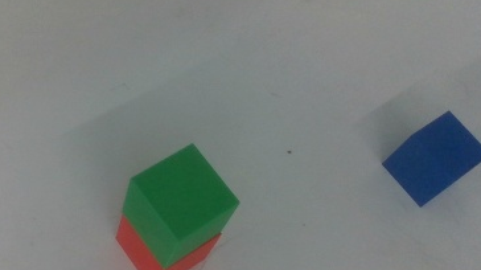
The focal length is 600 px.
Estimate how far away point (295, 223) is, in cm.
49.8
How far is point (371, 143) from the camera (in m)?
0.55
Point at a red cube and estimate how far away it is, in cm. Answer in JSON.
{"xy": [151, 257], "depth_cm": 40.6}
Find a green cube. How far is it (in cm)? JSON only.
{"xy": [181, 199], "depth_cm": 35.5}
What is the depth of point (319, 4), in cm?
64.3
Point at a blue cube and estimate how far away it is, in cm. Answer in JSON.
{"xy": [434, 159], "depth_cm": 48.8}
